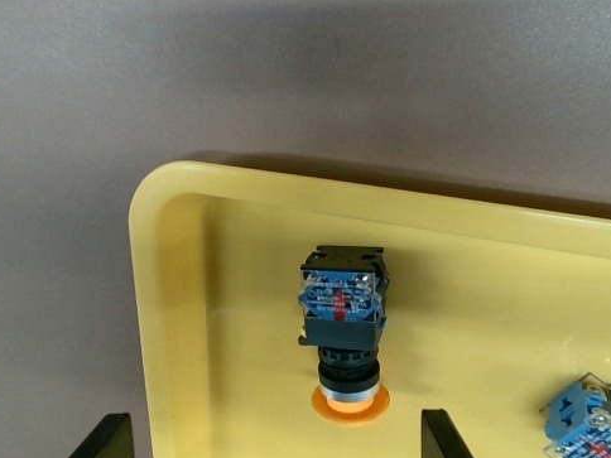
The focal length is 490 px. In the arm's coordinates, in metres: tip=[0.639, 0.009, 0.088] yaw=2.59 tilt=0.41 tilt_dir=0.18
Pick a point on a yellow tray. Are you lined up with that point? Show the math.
Yellow tray: pixel (513, 299)
Where the gripper would land: (323, 332)
Offset right in the picture ≈ 0.079 m
Offset up in the picture ≈ 0.011 m
Picture right, in the arm's axes = (cos(yaw), sin(yaw)) = (cos(2.59), sin(2.59)) = (-0.852, 0.524)
Picture up, in the arm's axes = (-sin(yaw), cos(yaw)) = (-0.524, -0.852)
Move = offset right * picture right + offset up * picture up = 0.079 * (-0.852, 0.524) + 0.011 * (-0.524, -0.852) = (-0.073, 0.032) m
Target = tip + move = (0.639, 0.009) + (-0.073, 0.032) = (0.566, 0.041) m
Length of the move = sqrt((-0.073)^2 + 0.032^2) = 0.080 m
Lined up (within 0.02 m)? 0.080 >= 0.02, so no
